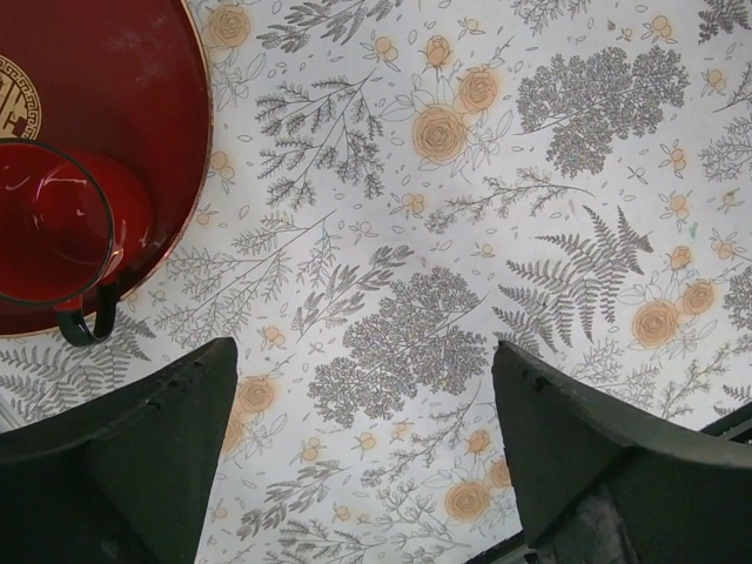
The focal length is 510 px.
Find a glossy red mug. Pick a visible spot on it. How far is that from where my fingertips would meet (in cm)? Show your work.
Where the fingertips would meet: at (361, 351), depth ≈ 14.9 cm
Glossy red mug: at (33, 225), depth ≈ 32.6 cm
Forward = object depth − fingertip depth = 32.6 − 14.9 = 17.7 cm
Right of the fingertips ≈ -21.6 cm
Down from the fingertips ≈ -5.9 cm
Distance = √(forward² + right² + down²) = √(17.7² + (-21.6)² + (-5.9)²) = 28.5 cm
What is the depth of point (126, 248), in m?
0.295
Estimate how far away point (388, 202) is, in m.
0.371
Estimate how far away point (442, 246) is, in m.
0.382
